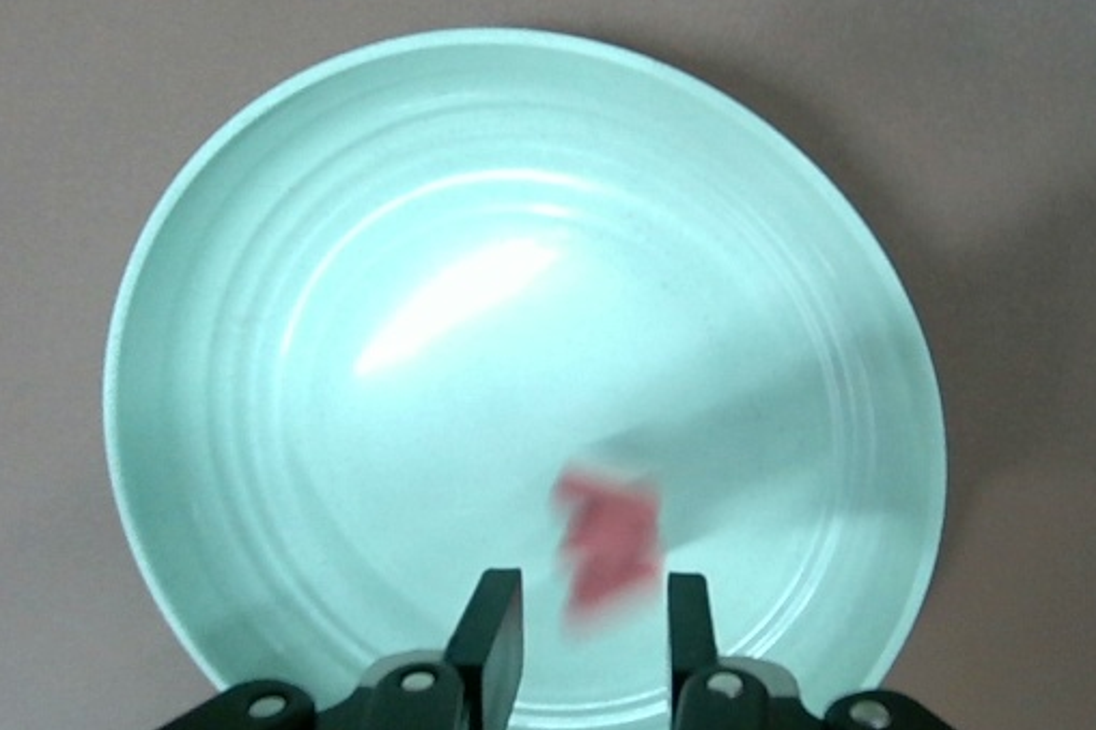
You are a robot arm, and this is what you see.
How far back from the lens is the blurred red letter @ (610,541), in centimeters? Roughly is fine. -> 22 cm.
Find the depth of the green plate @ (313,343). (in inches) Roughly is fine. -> Estimated at 8 in.
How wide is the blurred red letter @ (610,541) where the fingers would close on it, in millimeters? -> roughly 26 mm
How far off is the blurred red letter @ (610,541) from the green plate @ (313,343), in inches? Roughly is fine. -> Approximately 4 in.
